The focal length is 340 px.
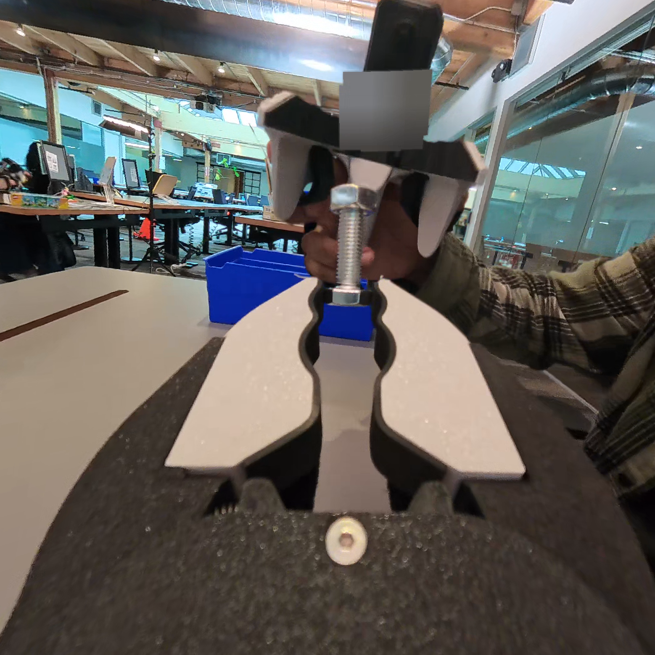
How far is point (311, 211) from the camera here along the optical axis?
21.6 centimetres

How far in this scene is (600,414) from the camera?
369 millimetres

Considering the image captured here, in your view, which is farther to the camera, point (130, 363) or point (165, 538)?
point (130, 363)

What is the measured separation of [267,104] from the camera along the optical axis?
0.131m

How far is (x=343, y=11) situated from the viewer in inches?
120.27

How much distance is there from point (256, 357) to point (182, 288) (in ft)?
2.300

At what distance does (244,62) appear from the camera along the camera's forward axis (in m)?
3.859

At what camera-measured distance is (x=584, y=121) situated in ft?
8.150

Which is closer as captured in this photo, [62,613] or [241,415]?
[62,613]

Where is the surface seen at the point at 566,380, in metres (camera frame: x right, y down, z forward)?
(1.766, 0.376, 2.396)

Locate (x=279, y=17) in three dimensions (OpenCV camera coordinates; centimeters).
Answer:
(-45.6, -303.5, 316.3)

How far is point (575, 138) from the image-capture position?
8.163 feet

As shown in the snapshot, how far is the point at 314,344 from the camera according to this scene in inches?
3.95

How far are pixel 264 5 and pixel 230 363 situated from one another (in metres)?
4.347

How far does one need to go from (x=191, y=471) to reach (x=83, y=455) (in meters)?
0.265

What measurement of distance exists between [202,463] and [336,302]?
71 mm

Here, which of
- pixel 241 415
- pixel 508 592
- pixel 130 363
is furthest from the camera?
pixel 130 363

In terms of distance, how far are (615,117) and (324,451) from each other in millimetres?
3060

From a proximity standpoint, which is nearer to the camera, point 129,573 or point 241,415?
point 129,573

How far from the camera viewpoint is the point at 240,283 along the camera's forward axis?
52.9 centimetres

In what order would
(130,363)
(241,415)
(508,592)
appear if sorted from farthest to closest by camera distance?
(130,363)
(241,415)
(508,592)

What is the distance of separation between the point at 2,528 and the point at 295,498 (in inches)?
6.54

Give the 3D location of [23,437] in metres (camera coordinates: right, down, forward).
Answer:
(-0.230, 0.081, 0.281)
